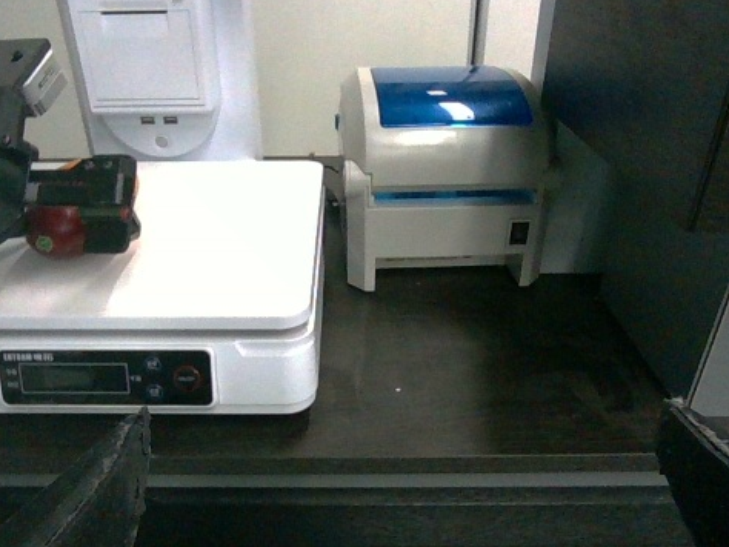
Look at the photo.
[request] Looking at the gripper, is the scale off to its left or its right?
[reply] left
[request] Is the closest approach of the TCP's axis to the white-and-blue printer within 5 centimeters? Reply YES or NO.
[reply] NO
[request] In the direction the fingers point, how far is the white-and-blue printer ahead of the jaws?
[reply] 41.2 centimeters
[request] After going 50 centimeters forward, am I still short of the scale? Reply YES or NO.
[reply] NO
